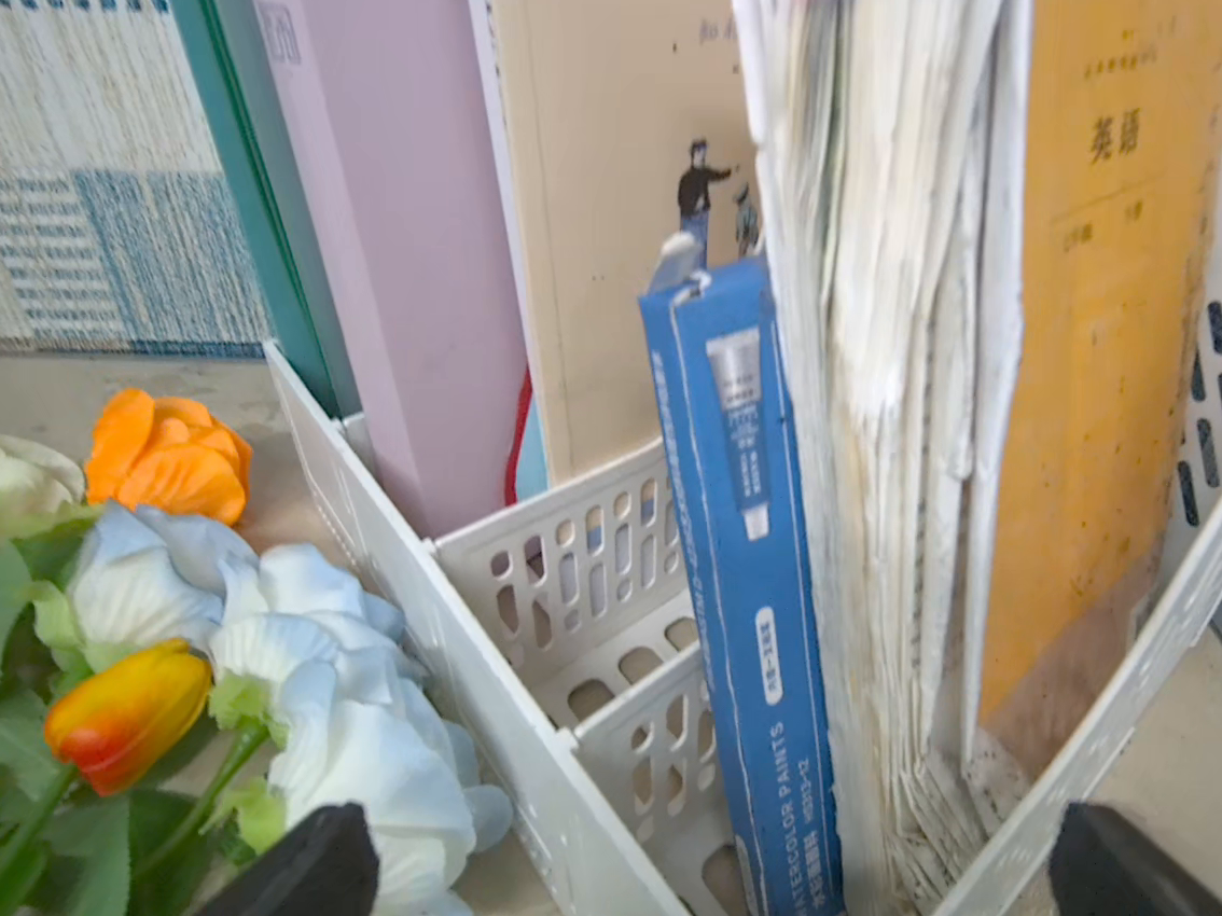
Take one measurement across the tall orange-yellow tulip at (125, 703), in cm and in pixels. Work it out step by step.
Actual size ~ 3.3 cm
Edges: (97, 675), (168, 748)
Apparent size = sqrt((168 - 97)**2 + (748 - 675)**2) = 102 px
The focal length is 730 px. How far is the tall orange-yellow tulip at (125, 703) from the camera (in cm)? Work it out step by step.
Distance = focal length * actual size / apparent size = 730 * 3.3 / 102 = 23.6 cm
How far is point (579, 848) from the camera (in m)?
0.185
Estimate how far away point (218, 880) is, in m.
0.241
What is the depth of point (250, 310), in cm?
51.3
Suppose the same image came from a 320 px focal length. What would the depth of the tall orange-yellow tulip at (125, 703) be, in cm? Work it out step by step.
Distance = focal length * actual size / apparent size = 320 * 3.3 / 102 = 10.4 cm
